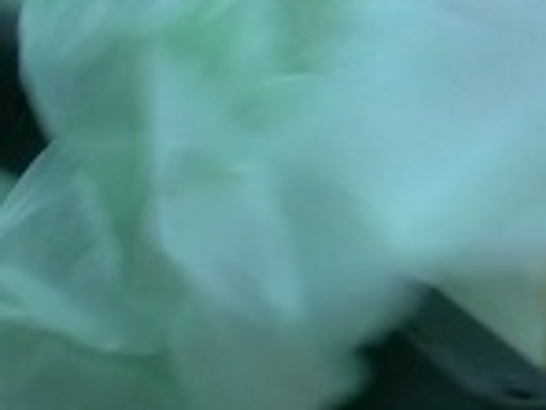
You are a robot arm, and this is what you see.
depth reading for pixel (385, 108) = 9.8 centimeters
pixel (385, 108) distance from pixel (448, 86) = 0.9 centimeters
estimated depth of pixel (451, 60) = 10.3 centimeters
